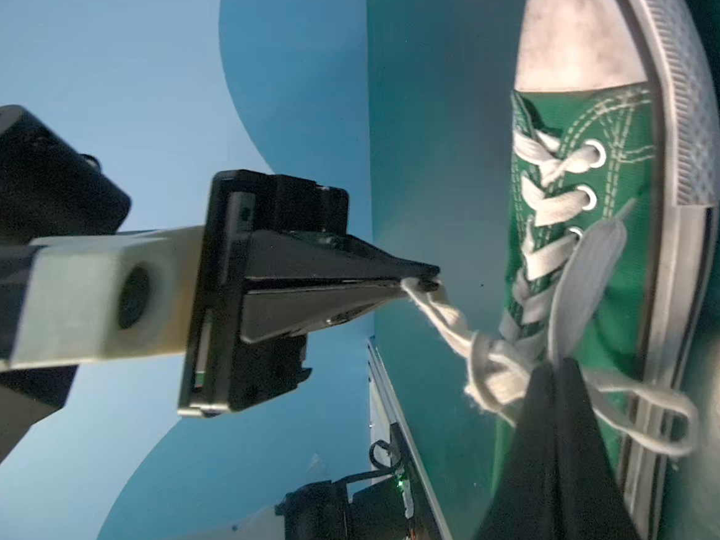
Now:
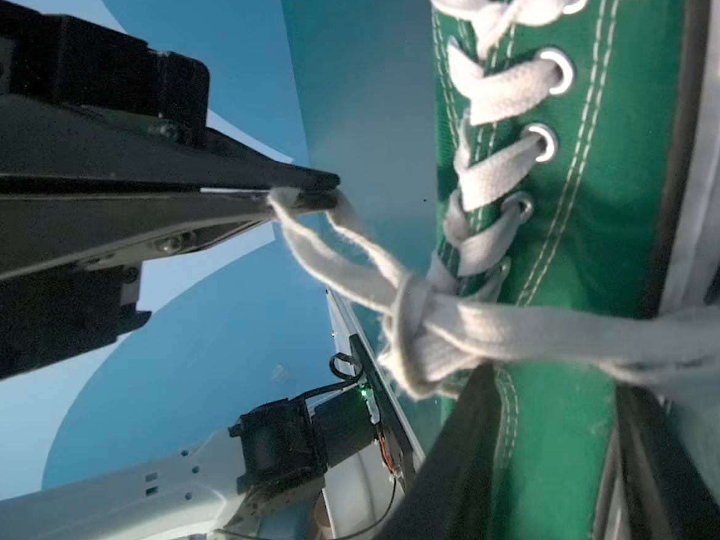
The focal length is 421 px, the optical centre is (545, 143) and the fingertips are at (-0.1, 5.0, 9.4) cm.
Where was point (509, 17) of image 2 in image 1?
[562, 168]
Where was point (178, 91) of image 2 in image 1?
[333, 212]
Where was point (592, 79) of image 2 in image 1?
[606, 203]
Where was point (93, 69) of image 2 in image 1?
[289, 203]
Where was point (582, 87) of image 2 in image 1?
[601, 207]
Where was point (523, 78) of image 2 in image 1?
[568, 200]
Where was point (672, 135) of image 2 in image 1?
[649, 236]
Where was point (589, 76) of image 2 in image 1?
[604, 201]
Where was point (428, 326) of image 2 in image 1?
[498, 362]
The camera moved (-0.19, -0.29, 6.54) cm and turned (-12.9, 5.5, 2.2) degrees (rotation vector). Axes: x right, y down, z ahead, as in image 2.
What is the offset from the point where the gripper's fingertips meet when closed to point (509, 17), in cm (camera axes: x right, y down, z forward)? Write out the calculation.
In image 1: (562, 168)
Lens distortion: small, but non-square pixels can throw off triangulation
Depth by eye: about 7.8 cm
Right of the camera = (x - centre x) * depth / focal length = (509 - 545) * 7.8 / 421 = -0.7 cm
Down from the camera = (y - centre y) * depth / focal length = (17 - 143) * 7.8 / 421 = -2.3 cm
From the fingertips = (right, down, depth) - fingertips = (-0.7, -2.3, 7.8) - (-0.1, 5.0, 9.4) = (-0.6, -7.3, -1.6) cm
Between the fingers? no
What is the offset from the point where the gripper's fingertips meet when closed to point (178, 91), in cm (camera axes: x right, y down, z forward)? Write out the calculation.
In image 1: (333, 212)
Lens distortion: small
Corrected for the turn = (333, 212) rotated by (12.9, -5.5, -2.2) degrees = (284, 127)
Shift in x = 284 - 178 = 106 px
Pixels from centre = 284 - 545 = -261 px
Depth = (focal length * move right - pixels from centre * move ahead) / shift = (421 * (-0.19) - (-261) * 6.54) / 106 = (-79.99 - (-1706.94)) / 106 = 1626.95 / 106 = 15.3 cm
Right of the camera = (x - centre x) * depth / focal length = (178 - 545) * 15.3 / 421 = -13.3 cm
Down from the camera = (y - centre y) * depth / focal length = (91 - 143) * 15.3 / 421 = -1.9 cm
From the fingertips = (right, down, depth) - fingertips = (-13.3, -1.9, 15.3) - (-0.1, 5.0, 9.4) = (-13.2, -6.9, 5.9) cm
Between the fingers? no
